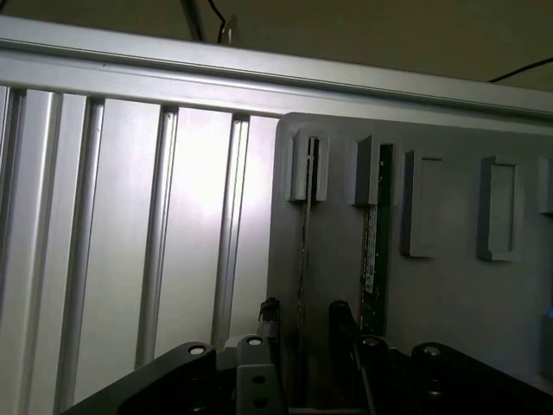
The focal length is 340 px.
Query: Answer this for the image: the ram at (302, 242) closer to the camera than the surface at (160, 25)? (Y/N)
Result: Y
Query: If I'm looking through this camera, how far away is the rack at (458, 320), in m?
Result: 0.189m
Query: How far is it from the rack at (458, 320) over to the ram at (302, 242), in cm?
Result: 9.9cm
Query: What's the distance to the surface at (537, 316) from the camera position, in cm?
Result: 19.5cm
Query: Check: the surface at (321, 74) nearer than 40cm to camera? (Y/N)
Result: Y
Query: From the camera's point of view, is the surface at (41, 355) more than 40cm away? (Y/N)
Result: N
